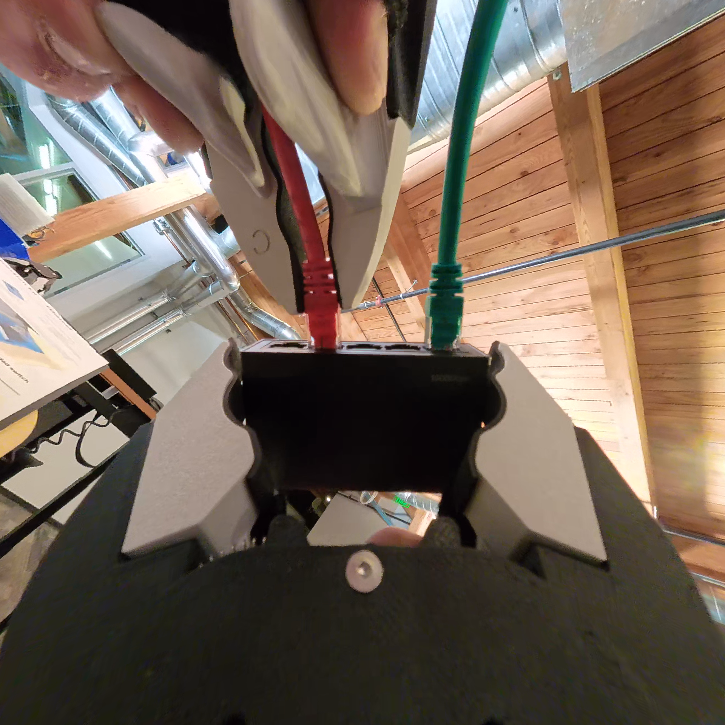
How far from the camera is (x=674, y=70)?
54.50 inches

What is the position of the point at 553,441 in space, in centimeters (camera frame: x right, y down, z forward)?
(4.9, 2.1, 7.9)

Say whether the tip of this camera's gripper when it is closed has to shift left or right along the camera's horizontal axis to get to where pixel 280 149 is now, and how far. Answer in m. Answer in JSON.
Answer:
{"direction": "left", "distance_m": 0.024}

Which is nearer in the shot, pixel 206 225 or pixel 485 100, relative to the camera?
pixel 485 100

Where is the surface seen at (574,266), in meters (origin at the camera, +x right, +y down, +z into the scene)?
(1.457, -0.658, 2.090)

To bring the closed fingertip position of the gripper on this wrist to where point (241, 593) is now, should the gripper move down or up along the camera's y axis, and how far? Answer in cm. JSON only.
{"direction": "down", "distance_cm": 5.0}

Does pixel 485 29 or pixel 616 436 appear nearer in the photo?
pixel 485 29

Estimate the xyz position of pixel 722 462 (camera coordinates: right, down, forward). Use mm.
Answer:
(2795, 777, 2359)

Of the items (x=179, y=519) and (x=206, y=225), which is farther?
(x=206, y=225)

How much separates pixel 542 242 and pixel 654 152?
2.133ft

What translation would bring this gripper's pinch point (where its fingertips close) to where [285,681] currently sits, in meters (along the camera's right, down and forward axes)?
(-0.011, 0.056, -0.113)

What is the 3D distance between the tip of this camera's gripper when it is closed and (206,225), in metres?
3.41

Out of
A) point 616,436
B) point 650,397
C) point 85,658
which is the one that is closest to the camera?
point 85,658

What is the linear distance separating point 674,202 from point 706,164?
7.14 inches

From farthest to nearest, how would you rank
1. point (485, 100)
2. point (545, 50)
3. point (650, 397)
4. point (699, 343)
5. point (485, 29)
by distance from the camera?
1. point (650, 397)
2. point (699, 343)
3. point (485, 100)
4. point (545, 50)
5. point (485, 29)

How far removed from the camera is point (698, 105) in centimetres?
140.9

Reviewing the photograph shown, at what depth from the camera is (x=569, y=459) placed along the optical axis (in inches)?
2.91

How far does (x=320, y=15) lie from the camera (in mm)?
62

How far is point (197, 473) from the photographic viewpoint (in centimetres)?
6.9

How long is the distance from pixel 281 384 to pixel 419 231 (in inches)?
108.24

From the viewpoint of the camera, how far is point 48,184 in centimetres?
303.1

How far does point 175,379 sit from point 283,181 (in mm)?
4606

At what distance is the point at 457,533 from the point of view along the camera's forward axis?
0.191 ft

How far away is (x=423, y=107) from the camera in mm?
1269

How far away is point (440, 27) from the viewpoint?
3.576 ft

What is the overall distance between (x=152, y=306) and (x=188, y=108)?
175.86 inches

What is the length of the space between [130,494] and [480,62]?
131 mm
